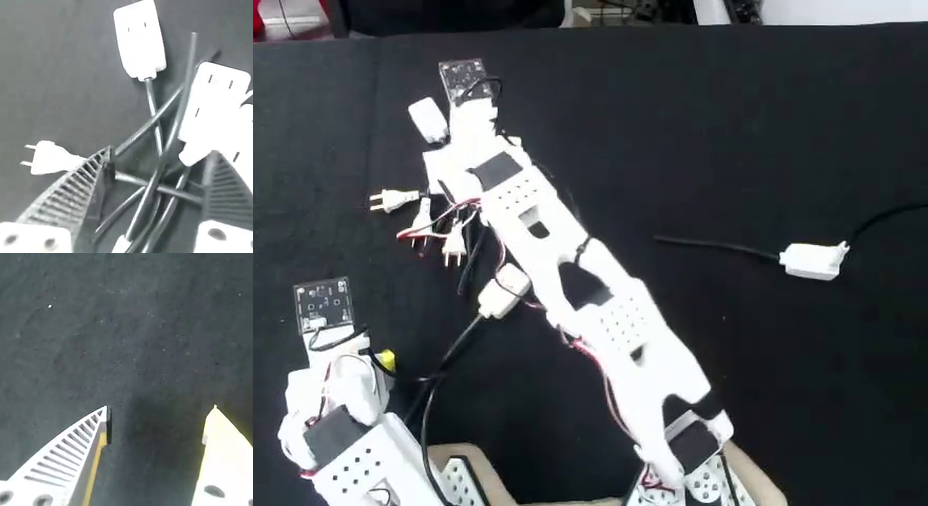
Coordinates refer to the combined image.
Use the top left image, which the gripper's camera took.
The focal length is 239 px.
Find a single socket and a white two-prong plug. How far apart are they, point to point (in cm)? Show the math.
Single socket: pixel (139, 37), depth ≈ 16.7 cm
White two-prong plug: pixel (49, 157), depth ≈ 18.0 cm
Difference across the image ≈ 10.8 cm
Depth difference = 18.0 - 16.7 = 1.3 cm
Distance = sqrt(difference across the image^2 + depth difference^2) = sqrt(10.8^2 + 1.3^2) = 10.9 cm
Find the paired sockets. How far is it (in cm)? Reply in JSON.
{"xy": [228, 115], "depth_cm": 13.8}
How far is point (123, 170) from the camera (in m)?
0.17
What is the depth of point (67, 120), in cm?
18.4
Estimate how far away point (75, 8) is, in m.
0.20
